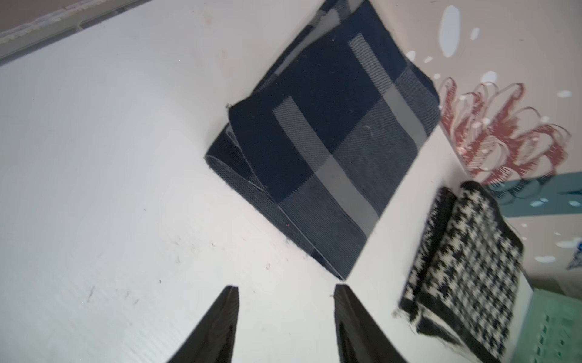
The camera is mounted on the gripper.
Q1. How far is the black-and-white houndstooth scarf at (457, 300) from the tool's pointing line, up or down, in the wrist camera image?
A1. 165 mm down

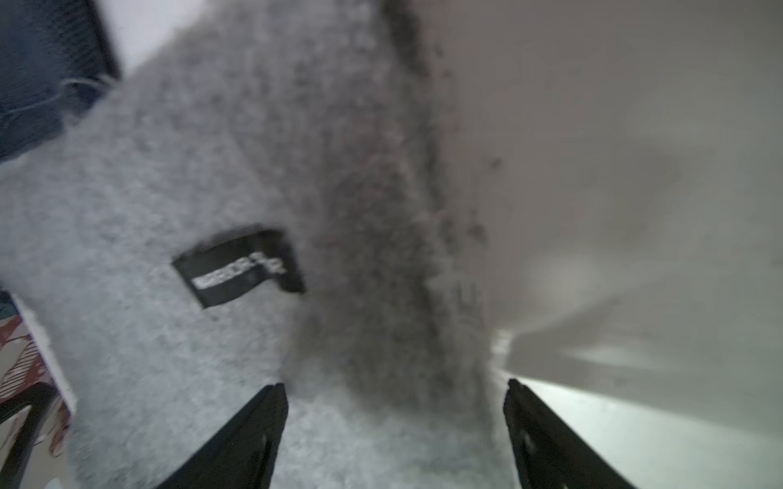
Q2. How far is the small black label at (221, 270) from the tool's pointing line, up or down, in the wrist camera image?
A2. 39 mm up

